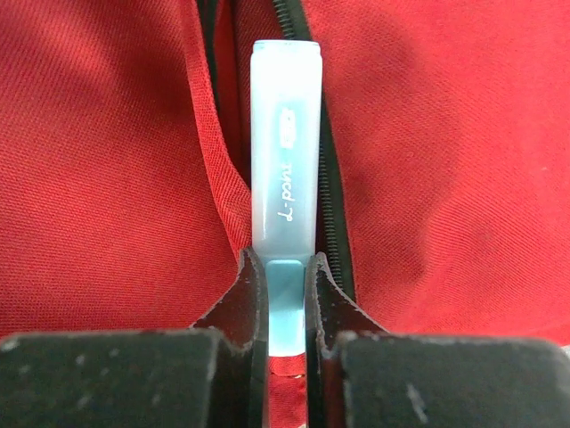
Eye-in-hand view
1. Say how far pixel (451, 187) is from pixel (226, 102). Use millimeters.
About 96 mm apart.
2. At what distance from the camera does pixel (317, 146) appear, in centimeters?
Its depth is about 12.9 cm.
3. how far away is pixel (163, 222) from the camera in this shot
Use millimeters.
Maybe 149 mm.
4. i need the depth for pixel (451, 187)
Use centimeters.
That's 15.7 cm.
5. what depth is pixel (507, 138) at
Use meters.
Approximately 0.163 m.
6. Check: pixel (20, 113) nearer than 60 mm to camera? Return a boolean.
False
